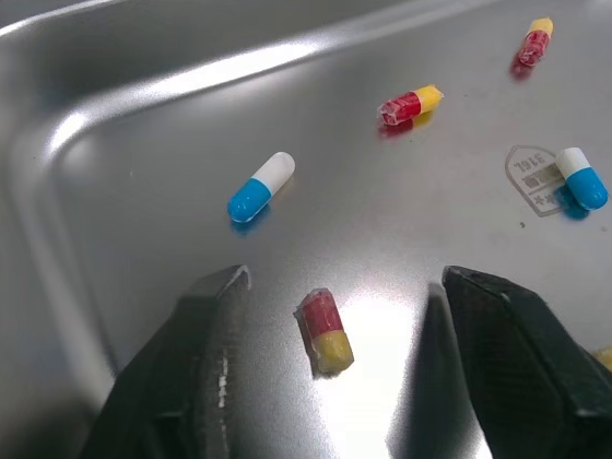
Depth of the point at (x=309, y=15) from the viewer?
=> The camera is separated from the point at (x=309, y=15) by 141 millimetres.
What's the distance from my viewpoint to the point at (x=260, y=61)?
=> The camera is separated from the point at (x=260, y=61) by 142 millimetres.
Which has the lower depth value, the point at (x=94, y=107) or the point at (x=272, y=421)?
=> From the camera's viewpoint, the closer of the point at (x=94, y=107) and the point at (x=272, y=421) is the point at (x=272, y=421).
How far does the point at (x=272, y=421) sit from the point at (x=14, y=301)?
=> The segment joining the point at (x=14, y=301) and the point at (x=272, y=421) has a length of 61 millimetres.
How far apart, point to point, are the point at (x=260, y=61) and the point at (x=309, y=15)?
=> As the crow flies, the point at (x=260, y=61) to the point at (x=309, y=15) is 22 millimetres.
How far from the point at (x=112, y=243) is the point at (x=289, y=45)?
=> As the crow flies, the point at (x=289, y=45) to the point at (x=112, y=243) is 84 millimetres.
the point at (x=289, y=45) or the point at (x=14, y=301) nearer to camera
=> Depth-wise, of the point at (x=289, y=45) and the point at (x=14, y=301), the nearer is the point at (x=14, y=301).
I'd like the distance from the camera to the point at (x=112, y=243).
=> The point at (x=112, y=243) has a depth from the camera of 112 millimetres.
